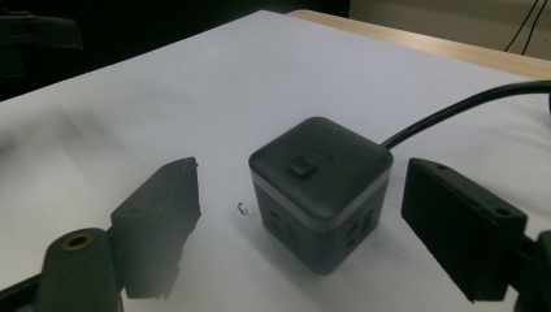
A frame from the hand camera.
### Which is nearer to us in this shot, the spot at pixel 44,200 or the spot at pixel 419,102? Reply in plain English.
It looks like the spot at pixel 44,200 is nearer.

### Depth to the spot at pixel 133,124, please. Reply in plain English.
29.9 centimeters, roughly.

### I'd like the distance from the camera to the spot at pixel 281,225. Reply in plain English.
That's 16.0 centimeters.

